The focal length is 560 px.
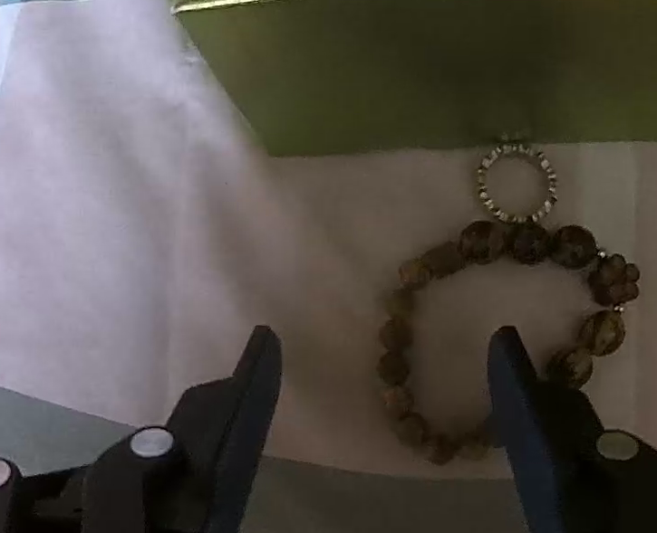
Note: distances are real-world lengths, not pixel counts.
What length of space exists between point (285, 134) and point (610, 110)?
0.079m

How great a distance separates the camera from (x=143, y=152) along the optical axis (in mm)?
154

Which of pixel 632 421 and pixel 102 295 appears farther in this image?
pixel 102 295

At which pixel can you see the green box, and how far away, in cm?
(564, 76), 9.9 cm

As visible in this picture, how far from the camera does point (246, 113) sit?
120mm

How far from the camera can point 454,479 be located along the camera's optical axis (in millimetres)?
131

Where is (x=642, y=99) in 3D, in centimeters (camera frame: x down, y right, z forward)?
(-3.7, 7.2, 10.8)

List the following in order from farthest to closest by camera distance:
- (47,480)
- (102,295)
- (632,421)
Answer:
(102,295), (632,421), (47,480)

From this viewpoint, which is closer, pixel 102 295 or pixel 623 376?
pixel 623 376

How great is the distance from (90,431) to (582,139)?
15.9 centimetres

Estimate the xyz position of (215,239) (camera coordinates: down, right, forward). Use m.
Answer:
(-0.007, -0.030, 0.148)

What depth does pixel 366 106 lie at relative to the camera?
0.116 m

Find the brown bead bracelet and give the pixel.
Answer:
(527, 248)

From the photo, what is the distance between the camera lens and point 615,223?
0.440ft

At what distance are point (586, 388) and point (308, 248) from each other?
0.265 feet

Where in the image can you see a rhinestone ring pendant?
(518, 185)

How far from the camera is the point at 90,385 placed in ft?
0.482

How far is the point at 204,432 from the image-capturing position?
86 millimetres

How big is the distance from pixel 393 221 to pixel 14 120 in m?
0.131

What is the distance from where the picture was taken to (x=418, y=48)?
9.1 centimetres
